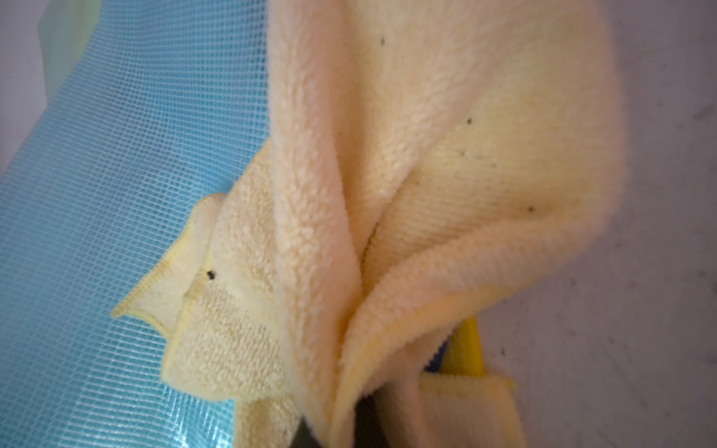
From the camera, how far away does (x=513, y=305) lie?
3.04 inches

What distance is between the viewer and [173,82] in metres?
0.116

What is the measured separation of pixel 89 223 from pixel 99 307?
4.3cm

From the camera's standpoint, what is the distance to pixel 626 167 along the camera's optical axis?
0.063m

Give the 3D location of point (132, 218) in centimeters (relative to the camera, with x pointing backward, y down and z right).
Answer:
(-12.9, -0.3, -11.2)

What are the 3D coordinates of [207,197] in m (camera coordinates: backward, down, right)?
(-0.110, -0.011, -0.062)

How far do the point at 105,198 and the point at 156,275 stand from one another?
0.054m

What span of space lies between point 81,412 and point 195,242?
93 millimetres

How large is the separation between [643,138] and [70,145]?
24.9cm

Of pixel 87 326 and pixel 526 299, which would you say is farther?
pixel 87 326

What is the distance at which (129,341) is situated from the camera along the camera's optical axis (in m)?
0.125

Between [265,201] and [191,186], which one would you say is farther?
[191,186]

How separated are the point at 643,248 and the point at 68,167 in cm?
25.0

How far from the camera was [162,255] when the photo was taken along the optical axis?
0.398ft

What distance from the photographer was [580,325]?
0.229ft

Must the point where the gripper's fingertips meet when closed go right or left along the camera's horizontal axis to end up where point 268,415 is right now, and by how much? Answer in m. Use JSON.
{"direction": "left", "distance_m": 0.037}

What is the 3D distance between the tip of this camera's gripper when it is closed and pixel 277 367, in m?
0.032

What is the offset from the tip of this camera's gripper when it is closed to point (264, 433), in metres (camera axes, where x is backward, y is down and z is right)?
(-0.004, 0.026, -0.038)

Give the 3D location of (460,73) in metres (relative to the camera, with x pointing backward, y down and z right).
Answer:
(-0.063, -0.035, 0.028)

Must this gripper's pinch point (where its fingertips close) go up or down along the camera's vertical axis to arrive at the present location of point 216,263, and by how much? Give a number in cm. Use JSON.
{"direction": "up", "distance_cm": 3.7}

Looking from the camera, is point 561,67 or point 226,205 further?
point 226,205

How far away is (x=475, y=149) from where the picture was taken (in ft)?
0.222

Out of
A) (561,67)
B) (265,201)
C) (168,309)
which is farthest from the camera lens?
(168,309)

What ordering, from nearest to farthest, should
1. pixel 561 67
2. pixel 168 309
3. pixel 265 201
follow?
pixel 561 67
pixel 265 201
pixel 168 309

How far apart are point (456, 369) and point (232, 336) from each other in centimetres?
8.2

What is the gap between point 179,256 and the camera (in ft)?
0.375

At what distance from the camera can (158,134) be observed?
0.415 feet
